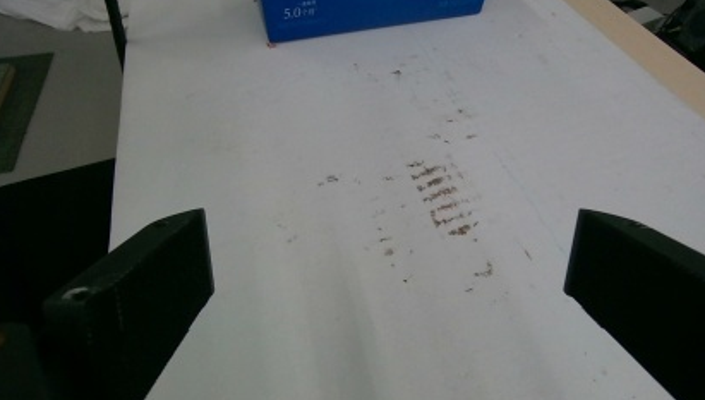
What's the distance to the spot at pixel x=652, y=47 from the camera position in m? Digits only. 0.393
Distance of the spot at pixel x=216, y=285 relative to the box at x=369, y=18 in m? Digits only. 0.309
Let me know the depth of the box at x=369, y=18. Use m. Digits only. 0.392
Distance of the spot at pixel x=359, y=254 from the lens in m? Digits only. 0.253
